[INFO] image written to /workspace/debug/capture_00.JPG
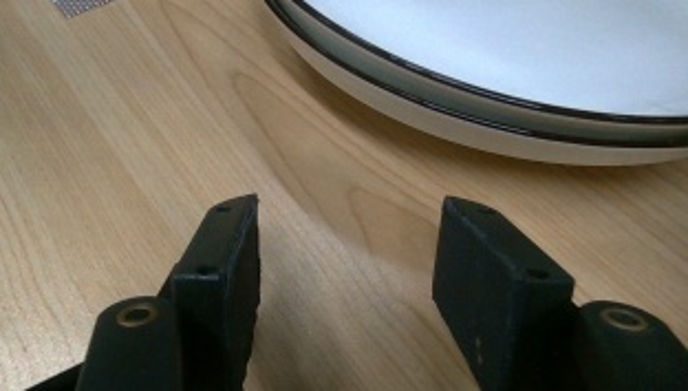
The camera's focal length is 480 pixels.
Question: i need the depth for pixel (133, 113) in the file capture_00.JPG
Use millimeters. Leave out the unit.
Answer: 146

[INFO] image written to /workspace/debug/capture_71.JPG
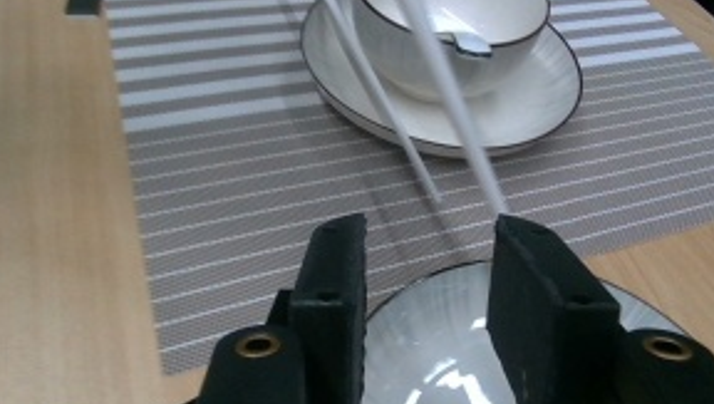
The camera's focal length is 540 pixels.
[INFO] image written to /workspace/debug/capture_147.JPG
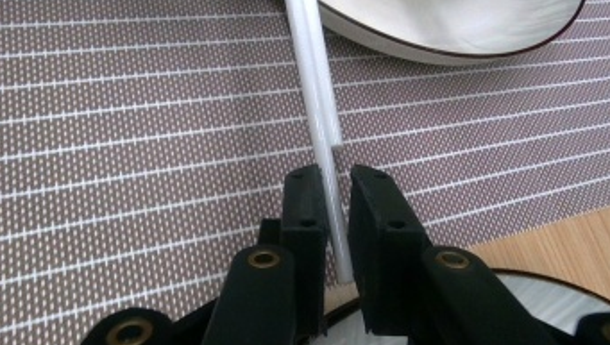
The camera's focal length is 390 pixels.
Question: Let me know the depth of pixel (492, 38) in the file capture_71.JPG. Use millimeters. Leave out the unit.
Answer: 345

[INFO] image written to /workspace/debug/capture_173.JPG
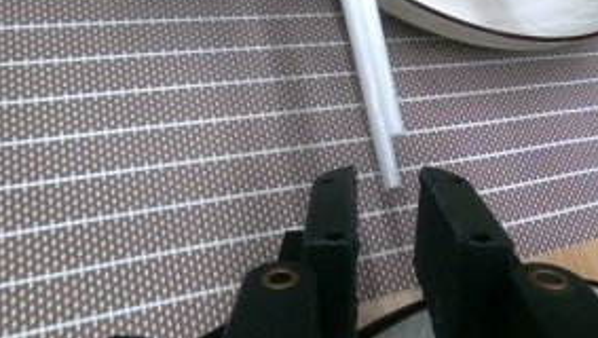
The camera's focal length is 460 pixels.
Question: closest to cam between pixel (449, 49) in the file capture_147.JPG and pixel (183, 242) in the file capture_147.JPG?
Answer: pixel (183, 242) in the file capture_147.JPG

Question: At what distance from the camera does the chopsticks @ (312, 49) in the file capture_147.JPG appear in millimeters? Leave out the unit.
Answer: 101

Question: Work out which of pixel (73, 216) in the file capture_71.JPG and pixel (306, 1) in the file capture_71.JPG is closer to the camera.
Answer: pixel (73, 216) in the file capture_71.JPG

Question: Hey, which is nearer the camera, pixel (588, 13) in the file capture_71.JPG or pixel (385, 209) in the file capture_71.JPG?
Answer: pixel (385, 209) in the file capture_71.JPG

